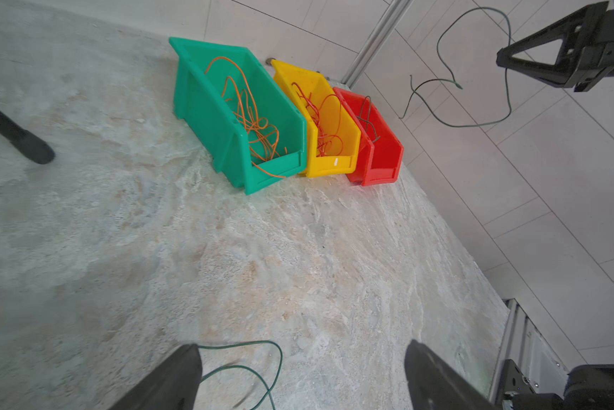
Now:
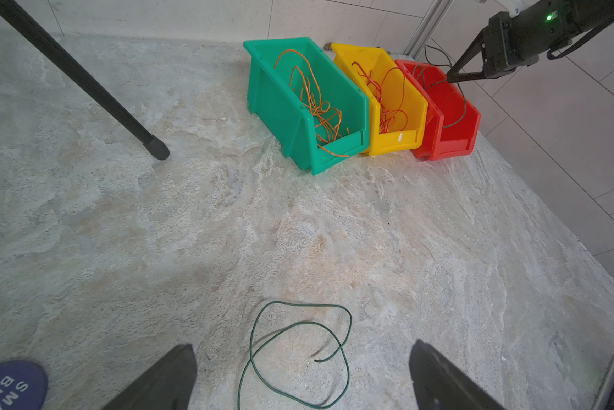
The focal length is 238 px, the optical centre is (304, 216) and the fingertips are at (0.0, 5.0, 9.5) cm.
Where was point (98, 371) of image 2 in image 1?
out of view
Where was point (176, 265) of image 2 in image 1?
[49, 308]
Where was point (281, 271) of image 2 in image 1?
[203, 306]
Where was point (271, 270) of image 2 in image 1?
[190, 306]
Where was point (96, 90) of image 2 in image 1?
out of view
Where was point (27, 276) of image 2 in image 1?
out of view
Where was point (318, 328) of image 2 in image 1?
[244, 372]
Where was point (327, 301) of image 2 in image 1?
[257, 337]
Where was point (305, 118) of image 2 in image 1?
[239, 133]
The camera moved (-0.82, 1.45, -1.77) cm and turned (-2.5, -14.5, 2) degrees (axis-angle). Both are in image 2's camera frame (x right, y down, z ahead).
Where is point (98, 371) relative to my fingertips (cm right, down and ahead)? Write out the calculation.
In image 1: out of view, so can't triangulate
Estimated depth ≈ 18.0 cm
Right of the camera ≈ -15.7 cm
Down from the camera ≈ 10.9 cm
Offset = (right, down, depth) - fingertips = (-15.7, 10.9, 18.0) - (0.0, 5.0, 9.5) = (-15.7, 5.9, 8.5) cm
Would closing now pinch that exact spot? no
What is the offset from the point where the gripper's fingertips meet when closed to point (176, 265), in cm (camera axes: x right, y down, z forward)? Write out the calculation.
In image 1: (49, 308)
Lens distortion: small
With the camera's turn undone = (49, 308) rotated by (2.5, 14.5, -2) degrees = (157, 286)
Shift in y = 286 - 265 = 21 px
Pixels from centre = 286 - 216 = 70 px
Depth = (focal length * move down - pixels from centre * move ahead) / shift = (238 * 1.45 - 70 * (-1.77)) / 21 = (345.1 - (-123.9)) / 21 = 469 / 21 = 22.3 cm
Right of the camera ≈ -12.0 cm
Down from the camera ≈ 4.2 cm
Offset = (right, down, depth) - fingertips = (-12.0, 4.2, 22.3) - (0.0, 5.0, 9.5) = (-12.0, -0.8, 12.8) cm
Would closing now pinch that exact spot? no
